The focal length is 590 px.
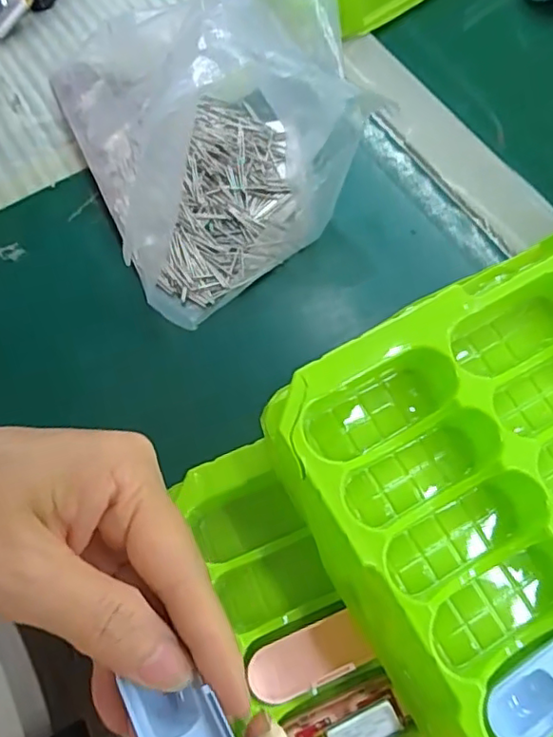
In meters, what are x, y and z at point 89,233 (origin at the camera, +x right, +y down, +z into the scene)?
(-0.111, -0.079, 0.353)

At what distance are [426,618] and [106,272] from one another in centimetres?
26.3

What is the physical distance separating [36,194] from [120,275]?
0.225ft

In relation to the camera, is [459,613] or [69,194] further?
[69,194]

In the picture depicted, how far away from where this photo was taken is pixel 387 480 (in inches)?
10.17

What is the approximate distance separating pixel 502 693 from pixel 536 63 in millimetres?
403

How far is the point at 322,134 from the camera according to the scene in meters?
0.33

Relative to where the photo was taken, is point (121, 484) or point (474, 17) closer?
point (121, 484)

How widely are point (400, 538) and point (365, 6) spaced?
0.35m

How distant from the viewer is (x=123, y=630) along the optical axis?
0.516ft

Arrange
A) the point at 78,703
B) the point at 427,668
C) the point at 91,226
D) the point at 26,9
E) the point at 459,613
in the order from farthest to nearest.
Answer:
the point at 26,9 > the point at 91,226 > the point at 78,703 > the point at 459,613 > the point at 427,668

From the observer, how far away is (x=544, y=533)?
0.763 ft

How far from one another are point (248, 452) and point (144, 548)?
0.342ft

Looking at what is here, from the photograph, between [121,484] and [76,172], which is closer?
[121,484]

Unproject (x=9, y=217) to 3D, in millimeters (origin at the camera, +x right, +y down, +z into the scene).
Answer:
(-158, -88, 352)

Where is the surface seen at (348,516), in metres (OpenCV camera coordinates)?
(0.028, 0.058, 0.227)

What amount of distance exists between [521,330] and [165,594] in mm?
211

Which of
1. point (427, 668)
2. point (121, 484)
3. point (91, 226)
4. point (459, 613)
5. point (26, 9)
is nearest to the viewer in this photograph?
point (121, 484)

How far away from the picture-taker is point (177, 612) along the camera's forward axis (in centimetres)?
16.5

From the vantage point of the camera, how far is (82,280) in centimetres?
35.8

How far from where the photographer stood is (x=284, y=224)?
13.57 inches

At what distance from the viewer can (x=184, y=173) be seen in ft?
1.14

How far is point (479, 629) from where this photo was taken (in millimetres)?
238
